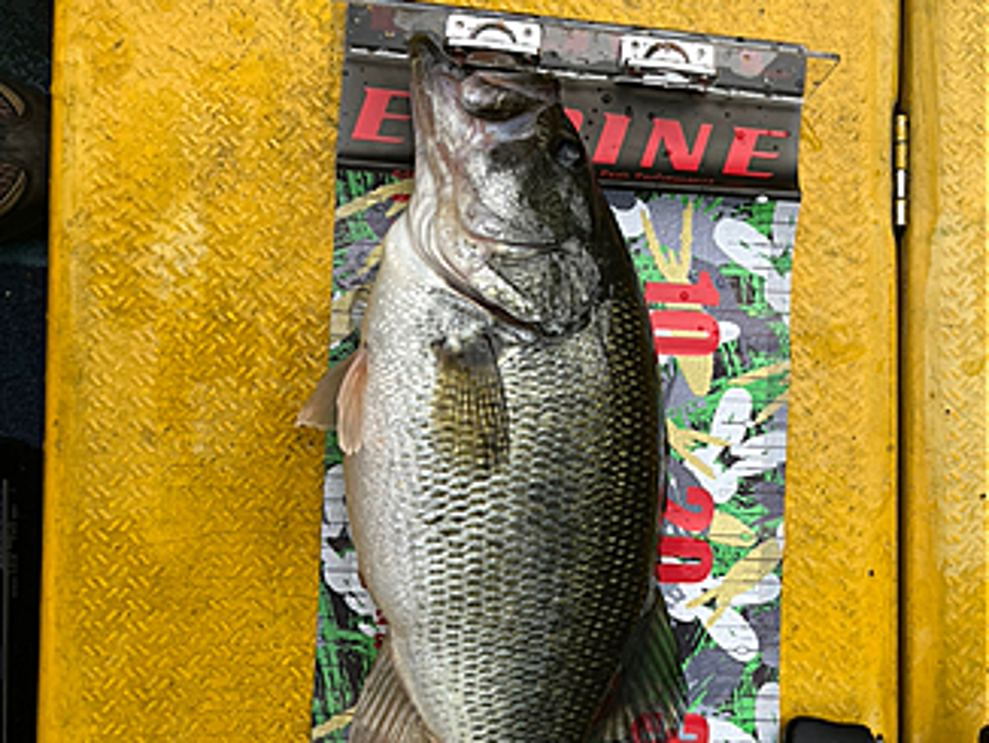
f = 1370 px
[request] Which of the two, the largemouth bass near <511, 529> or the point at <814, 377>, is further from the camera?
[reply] the point at <814, 377>
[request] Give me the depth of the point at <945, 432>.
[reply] 67.3 cm
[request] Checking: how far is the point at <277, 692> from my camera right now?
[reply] 61.8 cm
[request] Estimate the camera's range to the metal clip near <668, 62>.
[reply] 65.0 cm
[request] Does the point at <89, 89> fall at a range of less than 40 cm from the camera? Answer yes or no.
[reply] no
